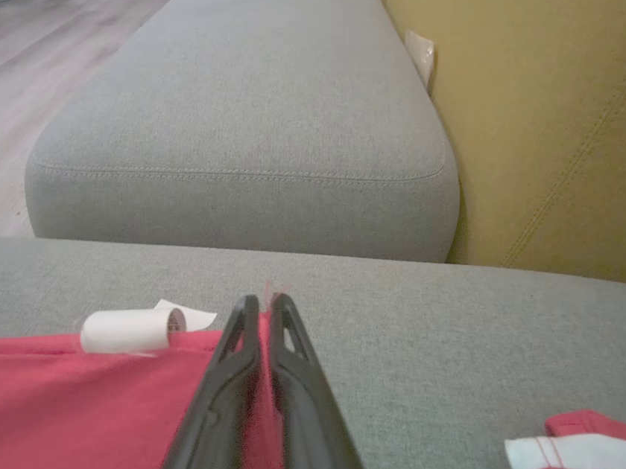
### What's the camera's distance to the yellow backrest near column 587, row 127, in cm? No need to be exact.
34 cm

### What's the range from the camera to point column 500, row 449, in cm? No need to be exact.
18 cm

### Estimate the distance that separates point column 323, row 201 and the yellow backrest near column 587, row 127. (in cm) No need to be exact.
24 cm

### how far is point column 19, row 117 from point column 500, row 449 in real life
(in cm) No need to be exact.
158 cm

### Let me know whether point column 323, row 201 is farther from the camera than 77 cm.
no

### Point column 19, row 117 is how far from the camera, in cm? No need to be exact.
117 cm

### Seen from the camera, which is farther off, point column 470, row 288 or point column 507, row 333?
point column 470, row 288

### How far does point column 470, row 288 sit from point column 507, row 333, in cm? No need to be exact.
5 cm

